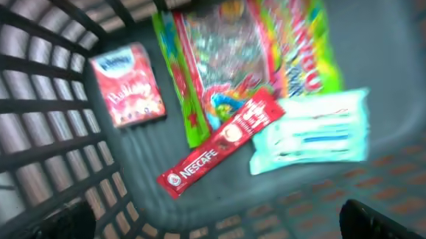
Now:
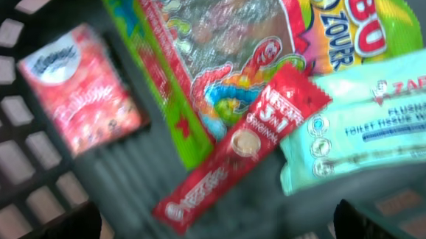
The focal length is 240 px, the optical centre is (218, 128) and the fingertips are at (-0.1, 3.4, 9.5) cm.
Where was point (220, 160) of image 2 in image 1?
[214, 143]
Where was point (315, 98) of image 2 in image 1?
[277, 110]
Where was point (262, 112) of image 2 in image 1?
[245, 114]
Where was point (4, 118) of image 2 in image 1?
[74, 95]
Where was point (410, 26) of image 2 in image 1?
[336, 78]
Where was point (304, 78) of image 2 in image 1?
[272, 98]
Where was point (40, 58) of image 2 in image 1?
[104, 59]
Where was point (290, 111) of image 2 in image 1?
[262, 116]
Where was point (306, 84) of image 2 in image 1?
[273, 102]
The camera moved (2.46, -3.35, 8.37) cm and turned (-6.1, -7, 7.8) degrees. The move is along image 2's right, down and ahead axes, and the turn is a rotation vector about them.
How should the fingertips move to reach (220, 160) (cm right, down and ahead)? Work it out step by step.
Same point in image 1: (214, 143)
Lens distortion: small
Without the rotation = (214, 143) rotated by (6.1, 7, -7.8) degrees = (244, 116)
Disparity in y = 116 − 160 = -44 px
Pixels from centre = 116 − 128 = -12 px
Depth = (focal length × move down − pixels from centre × move ahead) / disparity = (240 × (-3.35) − (-12) × 8.37) / (-44) = (-804 − (-100.44)) / (-44) = -703.56 / (-44) = 16.0 cm
Right of the camera = (x − centre x) × depth / focal length = (220 − 218) × 16.0 / 240 = 0.1 cm
Down from the camera = (y − centre y) × depth / focal length = (160 − 128) × 16.0 / 240 = 2.1 cm
From the fingertips = (right, down, depth) − fingertips = (0.1, 2.1, 16.0) − (-0.1, 3.4, 9.5) = (0.2, -1.3, 6.5) cm
Between the fingers? no
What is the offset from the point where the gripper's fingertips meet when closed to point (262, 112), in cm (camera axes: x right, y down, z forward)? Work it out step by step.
Same point in image 1: (245, 114)
Lens distortion: small
Without the rotation = (245, 114) rotated by (6.1, 7, -7.8) degrees = (272, 82)
Disparity in y = 82 − 112 = -30 px
Pixels from centre = 82 − 128 = -46 px
Depth = (focal length × move down − pixels from centre × move ahead) / disparity = (240 × (-3.35) − (-46) × 8.37) / (-30) = (-804 − (-385.02)) / (-30) = -418.98 / (-30) = 14.0 cm
Right of the camera = (x − centre x) × depth / focal length = (262 − 218) × 14.0 / 240 = 2.6 cm
Down from the camera = (y − centre y) × depth / focal length = (112 − 128) × 14.0 / 240 = -0.9 cm
From the fingertips = (right, down, depth) − fingertips = (2.6, -0.9, 14.0) − (-0.1, 3.4, 9.5) = (2.7, -4.3, 4.5) cm
Between the fingers? no
